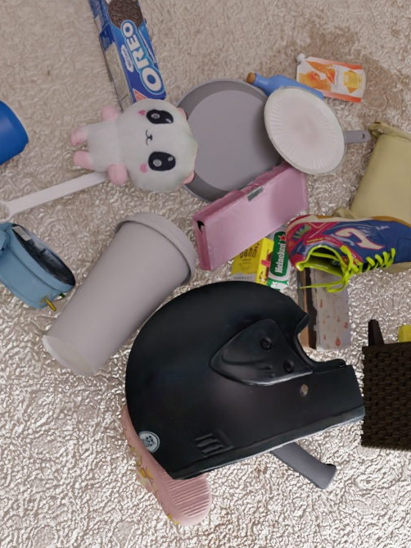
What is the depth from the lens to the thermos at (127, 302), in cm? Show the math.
Edges: (49, 353), (178, 227)
Physical span across the view ≈ 24.6 cm
Span in pixels = √((178 − 49)² + (353 − 227)²) = 180 px
Focal length ≈ 750 px
Distance = focal length × physical span / span in pixels = 750 × 24.6 / 180 = 102.5 cm
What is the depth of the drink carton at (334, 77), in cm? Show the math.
Edges: (296, 71), (365, 85)
Physical span across the view ≈ 12.1 cm
Span in pixels = √((365 − 296)² + (85 − 71)²) = 70 px
Distance = focal length × physical span / span in pixels = 750 × 12.1 / 70 = 129.6 cm
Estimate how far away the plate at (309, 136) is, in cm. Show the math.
Edges: (304, 90), (305, 173)
Physical span across the view ≈ 13.1 cm
Span in pixels = √((305 − 304)² + (173 − 90)²) = 83 px
Distance = focal length × physical span / span in pixels = 750 × 13.1 / 83 = 118.4 cm
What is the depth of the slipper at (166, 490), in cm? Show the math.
Edges: (121, 421), (211, 500)
Physical span across the view ≈ 17.2 cm
Span in pixels = √((211 − 121)² + (500 − 421)²) = 120 px
Distance = focal length × physical span / span in pixels = 750 × 17.2 / 120 = 107.5 cm
